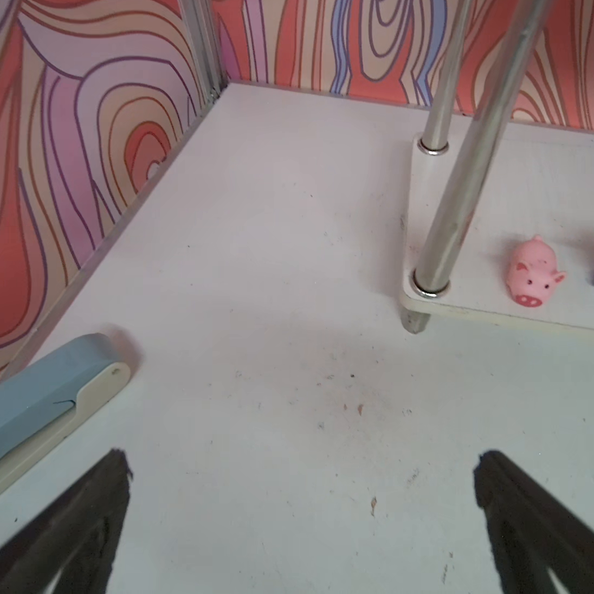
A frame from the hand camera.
> How far left or right should I steer the arm to line up with the pink pig?
16.5 centimetres to the right
> Is the pink pig beyond where the jaws end up after a 29 centimetres advance along their pointing direction? (yes/no)
no
